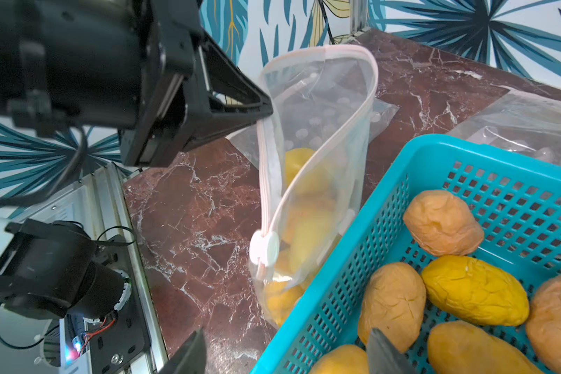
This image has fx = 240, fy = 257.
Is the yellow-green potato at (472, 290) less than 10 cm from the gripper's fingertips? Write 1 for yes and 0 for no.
0
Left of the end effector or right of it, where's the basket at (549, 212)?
Right
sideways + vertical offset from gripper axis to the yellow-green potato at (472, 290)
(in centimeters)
Right by 17.5 cm, down by 7.6 cm
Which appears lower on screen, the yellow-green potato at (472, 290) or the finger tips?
The finger tips
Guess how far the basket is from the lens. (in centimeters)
Around 22.5 cm
